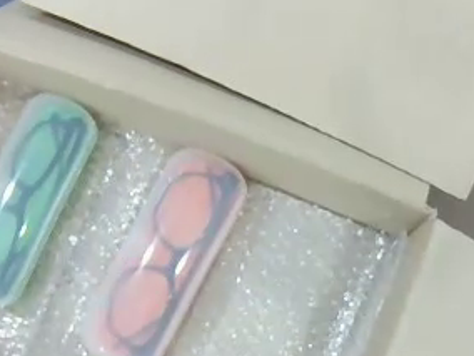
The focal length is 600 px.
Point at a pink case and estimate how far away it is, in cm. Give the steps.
Pixel: (177, 234)
Endpoints: (126, 240), (201, 280)
Apparent size = √((201 - 126)² + (280 - 240)²) = 85 px
True size ≈ 6.3 cm
Distance from the camera = focal length · true size / apparent size = 600 · 6.3 / 85 = 44.5 cm
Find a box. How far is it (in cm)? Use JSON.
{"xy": [314, 20], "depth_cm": 36.2}
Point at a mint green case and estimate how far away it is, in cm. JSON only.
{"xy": [47, 149], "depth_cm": 42.9}
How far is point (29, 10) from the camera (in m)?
0.40
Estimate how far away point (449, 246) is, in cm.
34.1
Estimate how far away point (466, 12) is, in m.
0.35
